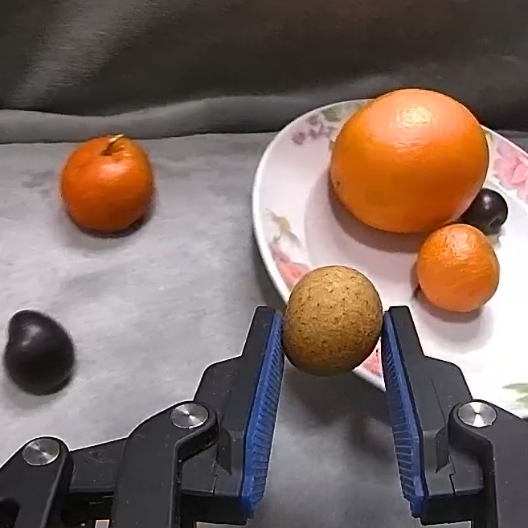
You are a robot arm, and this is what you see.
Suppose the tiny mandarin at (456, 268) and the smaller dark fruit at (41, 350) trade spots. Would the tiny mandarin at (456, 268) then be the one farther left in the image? yes
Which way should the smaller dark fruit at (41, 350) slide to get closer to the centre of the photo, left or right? right
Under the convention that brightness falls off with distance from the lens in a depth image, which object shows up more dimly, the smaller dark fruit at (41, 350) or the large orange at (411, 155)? the large orange
